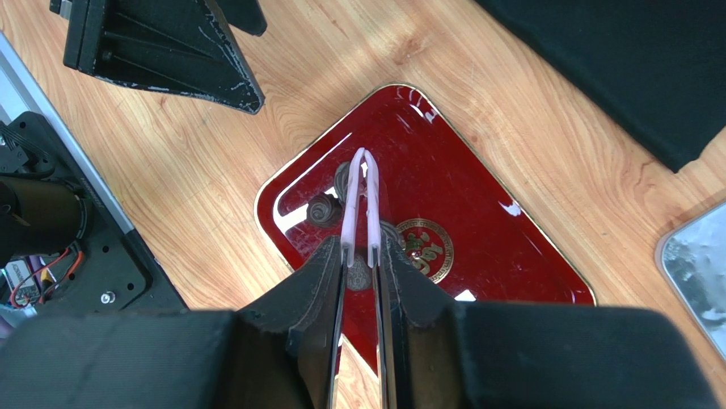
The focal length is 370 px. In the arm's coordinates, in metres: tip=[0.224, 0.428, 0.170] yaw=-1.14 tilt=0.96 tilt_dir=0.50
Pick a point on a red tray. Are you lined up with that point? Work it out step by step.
Red tray: at (485, 253)
Going straight down, the gripper lands at: (377, 238)
Gap right in the image ≈ 0.084 m
Gap up in the image ≈ -0.012 m
Image right, in the arm's axes = (cos(yaw), sin(yaw)) = (cos(-1.14), sin(-1.14)) = (0.418, -0.909)
Image up, in the arm's axes = (-sin(yaw), cos(yaw)) = (0.909, 0.418)
Move = gap right * image right + gap up * image up = 0.084 * (0.418, -0.909) + (-0.012) * (0.909, 0.418) = (0.024, -0.081) m
Target = tip + move = (0.224, 0.428) + (0.024, -0.081) = (0.248, 0.347) m
Distance to move = sqrt(0.024^2 + (-0.081)^2) = 0.084 m
Lined up (within 0.02 m)? 0.084 >= 0.02, so no
